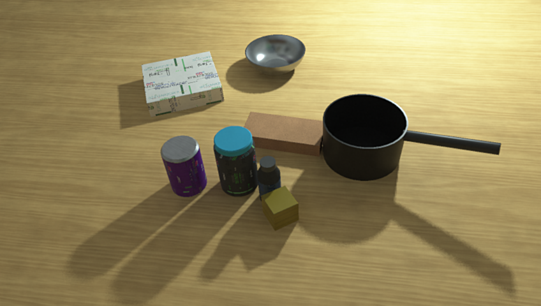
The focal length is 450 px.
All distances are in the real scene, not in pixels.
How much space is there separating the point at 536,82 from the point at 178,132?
0.887m

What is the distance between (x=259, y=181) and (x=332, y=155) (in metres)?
0.168

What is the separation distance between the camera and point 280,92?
1.140 m

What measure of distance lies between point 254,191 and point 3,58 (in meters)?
0.949

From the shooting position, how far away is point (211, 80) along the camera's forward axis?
1119 millimetres

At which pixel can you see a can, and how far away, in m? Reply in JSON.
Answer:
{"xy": [184, 166], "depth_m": 0.843}

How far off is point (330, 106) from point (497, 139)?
0.377 m

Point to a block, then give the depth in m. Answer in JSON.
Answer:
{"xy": [280, 208], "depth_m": 0.812}

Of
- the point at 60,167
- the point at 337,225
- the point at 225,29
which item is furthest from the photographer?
the point at 225,29

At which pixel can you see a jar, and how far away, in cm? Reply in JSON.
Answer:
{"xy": [236, 160], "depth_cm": 82.4}

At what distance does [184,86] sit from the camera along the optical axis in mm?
1108

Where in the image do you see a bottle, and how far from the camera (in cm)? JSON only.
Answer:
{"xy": [268, 176], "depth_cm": 83.1}

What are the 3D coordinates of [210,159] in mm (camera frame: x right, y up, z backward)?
(-131, -13, -985)

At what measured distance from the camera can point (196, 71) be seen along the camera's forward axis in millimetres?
1151

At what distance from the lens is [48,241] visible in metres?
0.852

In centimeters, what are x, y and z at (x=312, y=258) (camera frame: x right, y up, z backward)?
(7.4, -18.7, -79.3)

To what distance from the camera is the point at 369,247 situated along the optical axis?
802mm

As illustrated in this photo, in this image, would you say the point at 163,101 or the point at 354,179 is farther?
the point at 163,101

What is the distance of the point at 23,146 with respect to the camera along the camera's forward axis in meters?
1.049

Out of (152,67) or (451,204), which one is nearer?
(451,204)

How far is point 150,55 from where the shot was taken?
1.300 meters
